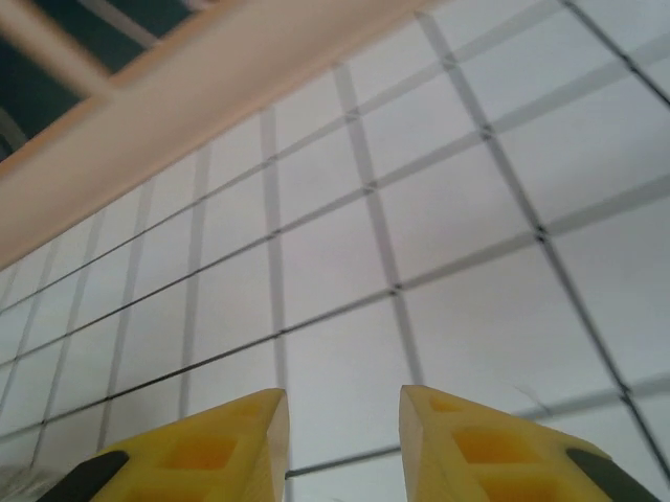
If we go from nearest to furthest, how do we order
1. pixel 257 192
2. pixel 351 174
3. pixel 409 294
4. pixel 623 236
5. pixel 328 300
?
pixel 623 236 < pixel 409 294 < pixel 328 300 < pixel 351 174 < pixel 257 192

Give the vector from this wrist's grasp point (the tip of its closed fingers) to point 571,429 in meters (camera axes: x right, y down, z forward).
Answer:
(0.115, 0.052, 0.111)

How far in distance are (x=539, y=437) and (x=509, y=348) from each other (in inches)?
7.25

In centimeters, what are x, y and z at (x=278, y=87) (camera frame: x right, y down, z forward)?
(-6.9, -20.7, 50.7)

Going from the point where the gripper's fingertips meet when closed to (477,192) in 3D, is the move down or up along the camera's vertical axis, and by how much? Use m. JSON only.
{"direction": "up", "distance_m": 0.079}

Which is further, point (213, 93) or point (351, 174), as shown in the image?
point (213, 93)

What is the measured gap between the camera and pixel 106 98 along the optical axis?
0.505 meters

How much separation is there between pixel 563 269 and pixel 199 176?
1.340 feet

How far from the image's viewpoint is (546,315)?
23.4 cm

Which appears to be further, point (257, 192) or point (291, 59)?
point (291, 59)

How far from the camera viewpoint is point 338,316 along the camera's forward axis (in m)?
0.304

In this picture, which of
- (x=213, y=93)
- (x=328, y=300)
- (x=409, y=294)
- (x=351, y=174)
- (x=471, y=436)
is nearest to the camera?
(x=471, y=436)

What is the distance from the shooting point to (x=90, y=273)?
523mm

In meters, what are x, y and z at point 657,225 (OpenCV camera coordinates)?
(0.179, -0.017, 0.227)

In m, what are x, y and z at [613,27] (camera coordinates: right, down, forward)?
(0.206, -0.168, 0.301)

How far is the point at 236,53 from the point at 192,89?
73 mm

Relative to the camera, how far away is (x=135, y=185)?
1.899 ft

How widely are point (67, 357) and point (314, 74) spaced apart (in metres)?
0.427

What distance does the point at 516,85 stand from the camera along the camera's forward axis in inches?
12.66

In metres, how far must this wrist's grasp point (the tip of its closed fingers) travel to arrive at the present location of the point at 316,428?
0.196

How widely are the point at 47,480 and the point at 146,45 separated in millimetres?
452

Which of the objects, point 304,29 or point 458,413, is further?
point 304,29

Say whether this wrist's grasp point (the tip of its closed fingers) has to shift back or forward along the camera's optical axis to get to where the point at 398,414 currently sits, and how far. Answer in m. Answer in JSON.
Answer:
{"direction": "forward", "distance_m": 0.156}

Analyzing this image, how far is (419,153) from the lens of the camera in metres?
0.339

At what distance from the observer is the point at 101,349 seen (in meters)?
0.435

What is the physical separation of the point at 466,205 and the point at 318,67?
0.286 meters

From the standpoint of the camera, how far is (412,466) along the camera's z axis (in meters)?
0.076
